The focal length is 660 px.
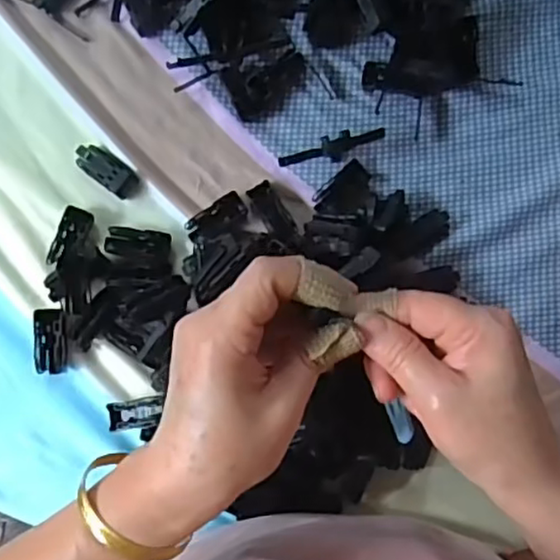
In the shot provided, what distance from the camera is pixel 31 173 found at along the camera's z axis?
50.5 cm

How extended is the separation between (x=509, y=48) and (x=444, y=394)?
0.361 metres

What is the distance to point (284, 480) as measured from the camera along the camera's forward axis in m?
0.460

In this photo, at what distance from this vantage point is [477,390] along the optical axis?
0.270m

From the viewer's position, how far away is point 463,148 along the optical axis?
0.512m

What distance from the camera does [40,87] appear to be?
1.686ft

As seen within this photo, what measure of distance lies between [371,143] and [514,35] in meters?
0.148

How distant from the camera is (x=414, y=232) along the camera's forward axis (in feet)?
1.620

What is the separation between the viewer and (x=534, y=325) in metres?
0.500

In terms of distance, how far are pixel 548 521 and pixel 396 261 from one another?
0.817ft

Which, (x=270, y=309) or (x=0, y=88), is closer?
(x=270, y=309)

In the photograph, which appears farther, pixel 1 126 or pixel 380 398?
pixel 1 126

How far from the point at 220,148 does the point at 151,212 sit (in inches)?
2.85

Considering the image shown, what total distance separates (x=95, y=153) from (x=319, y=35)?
19.8cm

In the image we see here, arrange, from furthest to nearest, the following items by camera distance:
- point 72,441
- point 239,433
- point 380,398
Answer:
point 72,441, point 380,398, point 239,433

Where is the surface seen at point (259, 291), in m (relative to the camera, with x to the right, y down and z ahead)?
(-0.008, 0.005, 0.265)

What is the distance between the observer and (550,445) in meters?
0.273

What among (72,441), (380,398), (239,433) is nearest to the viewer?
(239,433)

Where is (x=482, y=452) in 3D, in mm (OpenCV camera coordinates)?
(84, 71, 271)

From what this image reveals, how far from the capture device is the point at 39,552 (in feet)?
0.961

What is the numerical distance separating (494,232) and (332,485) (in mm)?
229

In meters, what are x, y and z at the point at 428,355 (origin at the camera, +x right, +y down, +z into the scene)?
(0.066, 0.033, 0.290)

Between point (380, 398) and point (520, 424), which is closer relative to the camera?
point (520, 424)
